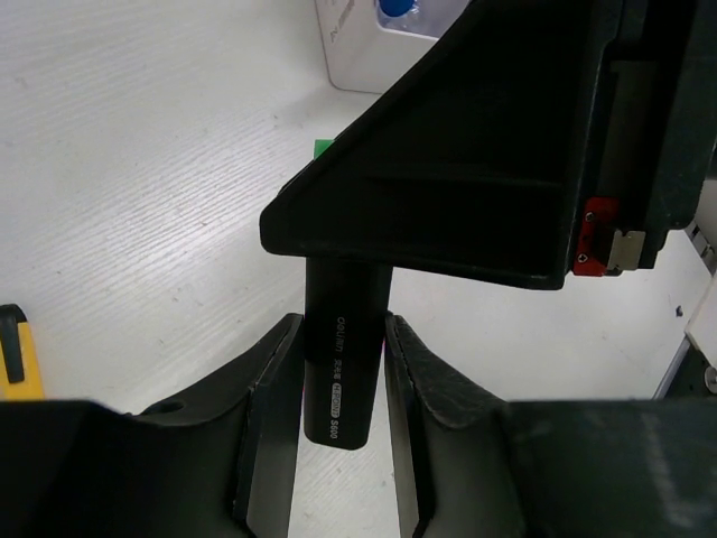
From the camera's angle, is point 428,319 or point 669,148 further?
point 428,319

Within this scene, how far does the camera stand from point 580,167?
94 mm

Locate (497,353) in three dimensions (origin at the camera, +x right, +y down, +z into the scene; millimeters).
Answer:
(111, 63, 356)

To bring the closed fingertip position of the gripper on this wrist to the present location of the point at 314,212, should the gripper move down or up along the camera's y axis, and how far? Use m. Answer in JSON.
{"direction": "up", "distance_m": 0.033}

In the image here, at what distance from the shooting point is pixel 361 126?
11.1 cm

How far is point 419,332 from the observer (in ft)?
1.069

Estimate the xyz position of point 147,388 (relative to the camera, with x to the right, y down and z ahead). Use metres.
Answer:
(-0.117, 0.062, 0.238)

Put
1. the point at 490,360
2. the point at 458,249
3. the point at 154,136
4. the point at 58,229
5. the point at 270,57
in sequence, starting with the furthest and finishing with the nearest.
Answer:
1. the point at 490,360
2. the point at 270,57
3. the point at 154,136
4. the point at 58,229
5. the point at 458,249

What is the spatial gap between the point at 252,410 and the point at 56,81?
268 millimetres

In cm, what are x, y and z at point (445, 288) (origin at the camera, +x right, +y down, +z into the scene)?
(6.6, 1.0, 34.5)

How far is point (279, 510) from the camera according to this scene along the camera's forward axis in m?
0.099

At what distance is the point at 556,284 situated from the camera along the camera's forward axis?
0.102 m

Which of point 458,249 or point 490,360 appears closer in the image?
point 458,249

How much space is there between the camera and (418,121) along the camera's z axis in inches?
4.24

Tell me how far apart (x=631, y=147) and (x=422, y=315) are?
24.3 centimetres

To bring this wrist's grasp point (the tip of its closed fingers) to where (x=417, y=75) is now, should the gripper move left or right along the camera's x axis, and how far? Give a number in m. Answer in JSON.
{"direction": "right", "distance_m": 0.019}

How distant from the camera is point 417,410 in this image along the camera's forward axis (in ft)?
0.233

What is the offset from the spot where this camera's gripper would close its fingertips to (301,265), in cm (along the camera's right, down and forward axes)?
(-3.4, -2.3, 14.5)

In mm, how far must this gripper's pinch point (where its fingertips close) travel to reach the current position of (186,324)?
143

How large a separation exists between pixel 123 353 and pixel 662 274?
53.4 cm

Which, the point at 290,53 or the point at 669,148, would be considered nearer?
the point at 669,148

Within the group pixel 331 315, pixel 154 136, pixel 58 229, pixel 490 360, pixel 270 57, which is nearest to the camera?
pixel 331 315

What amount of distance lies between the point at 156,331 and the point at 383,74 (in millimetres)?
240

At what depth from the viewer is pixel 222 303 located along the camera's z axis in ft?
0.872

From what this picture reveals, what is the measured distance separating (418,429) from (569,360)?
0.381m

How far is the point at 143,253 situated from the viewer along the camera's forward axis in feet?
0.824

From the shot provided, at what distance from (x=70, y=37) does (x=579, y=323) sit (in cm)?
44.7
